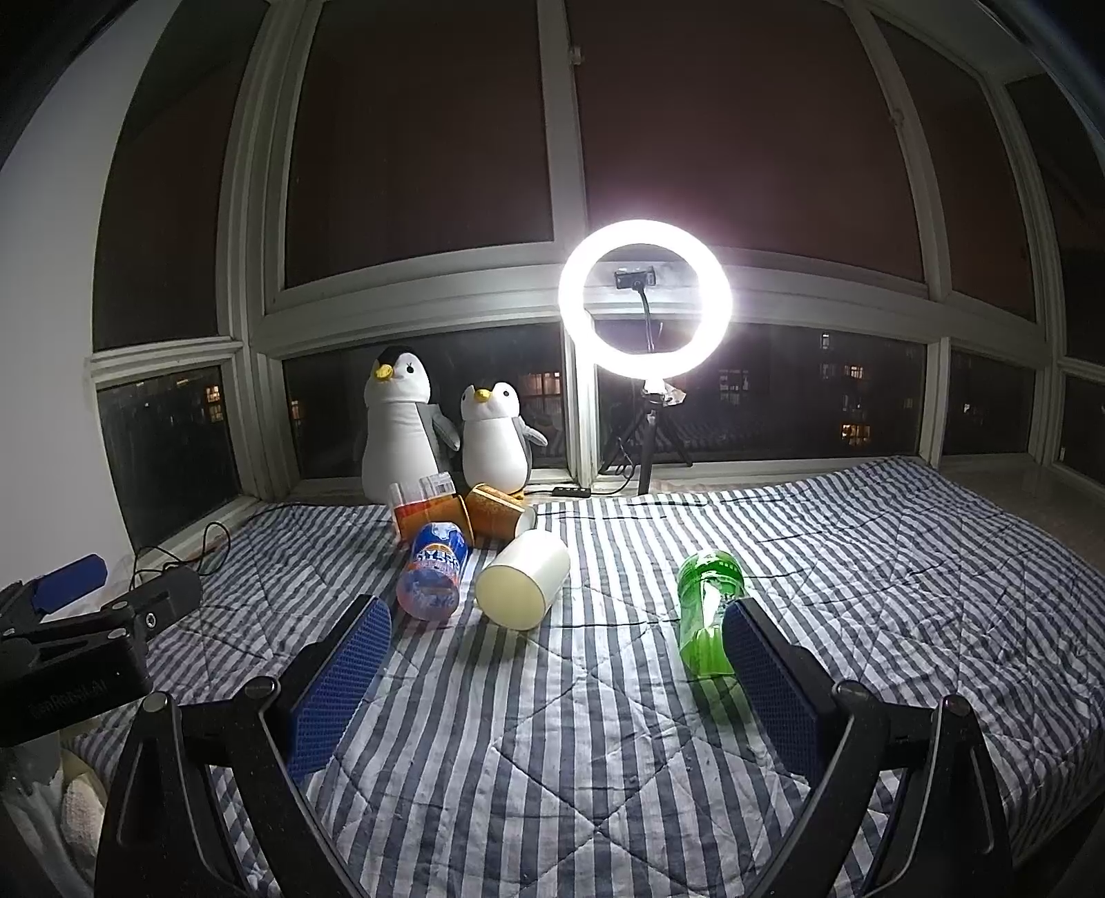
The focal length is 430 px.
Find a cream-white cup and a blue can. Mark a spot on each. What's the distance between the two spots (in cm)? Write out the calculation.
Cream-white cup: at (519, 584), depth ~ 37.3 cm
Blue can: at (427, 590), depth ~ 39.2 cm
Gap in the image plane ~ 9.3 cm
Depth gap = 39.2 - 37.3 = 1.9 cm
Distance = sqrt(gap in the image plane**2 + depth gap**2) = sqrt(9.3**2 + 1.9**2) = 9.5 cm
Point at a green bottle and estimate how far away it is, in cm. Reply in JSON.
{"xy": [711, 581], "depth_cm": 34.5}
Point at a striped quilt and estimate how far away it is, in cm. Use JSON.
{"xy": [558, 759], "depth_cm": 24.3}
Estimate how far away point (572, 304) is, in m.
0.60
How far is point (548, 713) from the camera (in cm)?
28.5
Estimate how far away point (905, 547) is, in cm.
42.5
